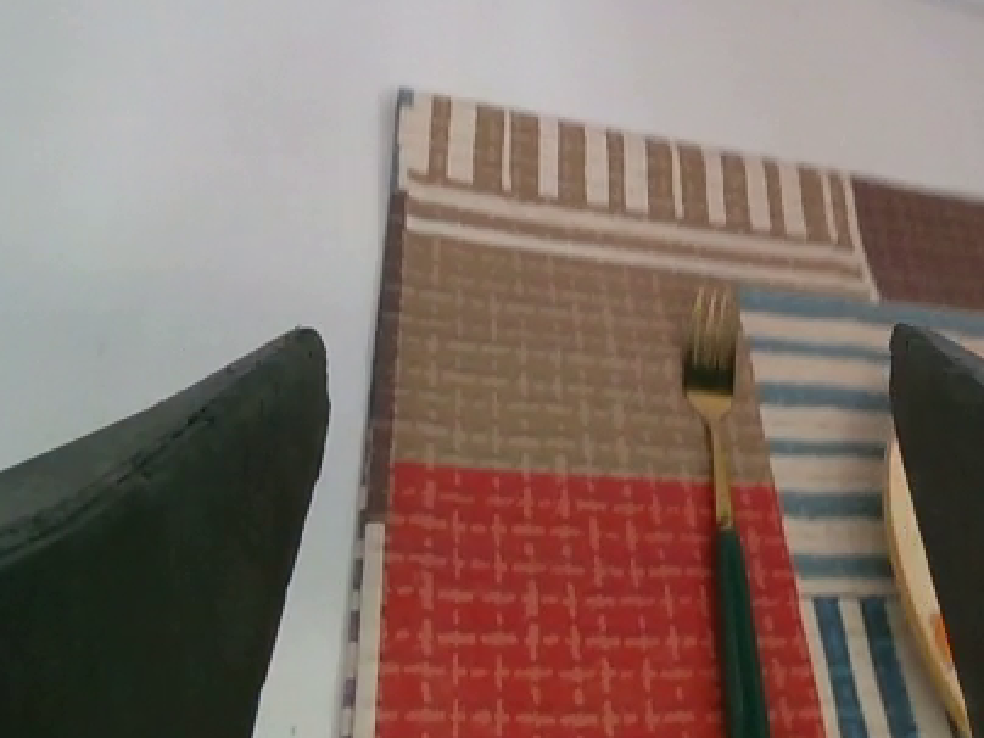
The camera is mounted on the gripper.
The side of the gripper that the placemat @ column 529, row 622 is on is the left.
The TCP must translate sideways to align with the fork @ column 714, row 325, by 2 inches right.
The camera is separated from the placemat by 13 inches.
The axial distance from the jaws to the fork is 6 inches.
